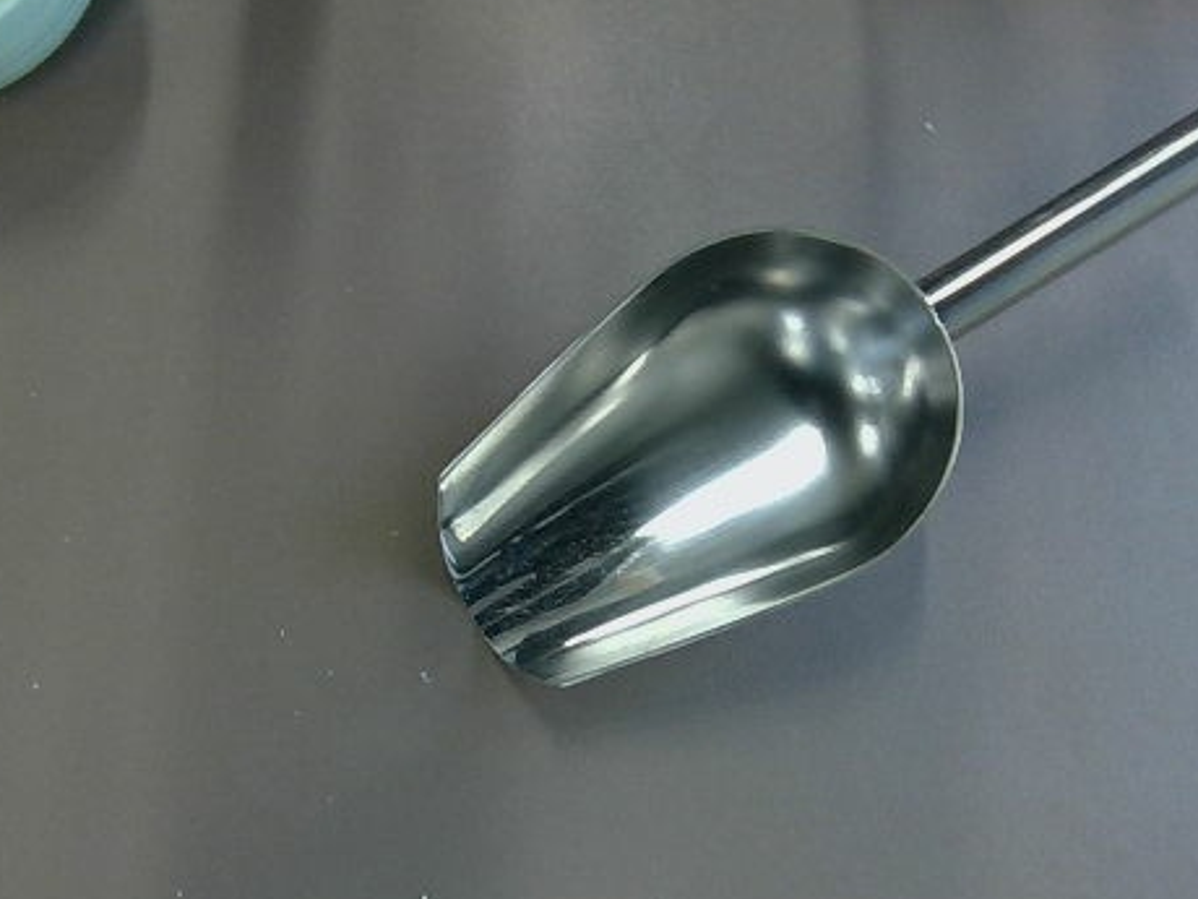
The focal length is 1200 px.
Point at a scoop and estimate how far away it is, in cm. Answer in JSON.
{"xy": [714, 465], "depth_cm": 32.8}
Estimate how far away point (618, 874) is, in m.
0.336
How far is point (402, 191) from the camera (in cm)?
37.0
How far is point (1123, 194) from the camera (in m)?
0.303
